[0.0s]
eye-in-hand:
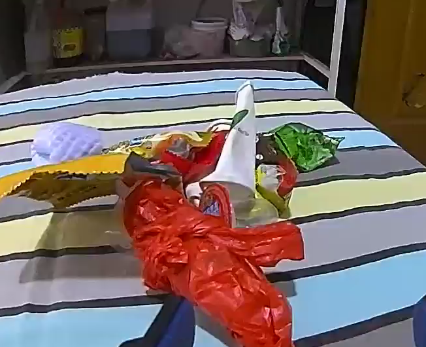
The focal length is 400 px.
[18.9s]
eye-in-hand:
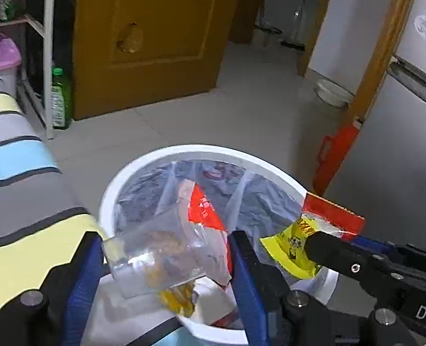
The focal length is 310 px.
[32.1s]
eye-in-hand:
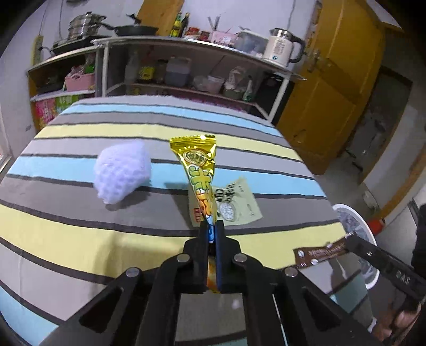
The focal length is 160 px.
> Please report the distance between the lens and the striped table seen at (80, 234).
~4.4 inches
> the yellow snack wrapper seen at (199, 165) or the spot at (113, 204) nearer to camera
The yellow snack wrapper seen at (199, 165)
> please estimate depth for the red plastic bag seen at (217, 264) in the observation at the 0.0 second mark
~7.0 inches
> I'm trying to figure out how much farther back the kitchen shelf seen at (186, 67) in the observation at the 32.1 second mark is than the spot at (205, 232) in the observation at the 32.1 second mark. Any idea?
~30.6 inches
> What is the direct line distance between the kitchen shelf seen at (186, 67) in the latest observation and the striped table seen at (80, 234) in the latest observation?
~43.9 inches
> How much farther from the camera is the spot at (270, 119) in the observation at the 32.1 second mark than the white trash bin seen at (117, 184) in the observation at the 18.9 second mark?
23.9 inches
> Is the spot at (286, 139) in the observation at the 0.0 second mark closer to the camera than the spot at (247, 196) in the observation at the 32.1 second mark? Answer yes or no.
No
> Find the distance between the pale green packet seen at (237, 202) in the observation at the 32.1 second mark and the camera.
~7.5 inches
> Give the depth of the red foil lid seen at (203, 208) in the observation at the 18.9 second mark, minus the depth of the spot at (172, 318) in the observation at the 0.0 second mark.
1.2 inches
